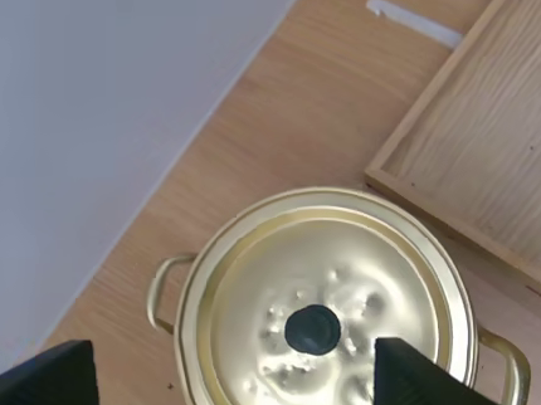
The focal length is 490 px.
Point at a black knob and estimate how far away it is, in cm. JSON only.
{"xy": [313, 330], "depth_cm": 25.2}
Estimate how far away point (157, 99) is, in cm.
36.2
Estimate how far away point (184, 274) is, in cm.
39.3
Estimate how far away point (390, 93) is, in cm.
38.1
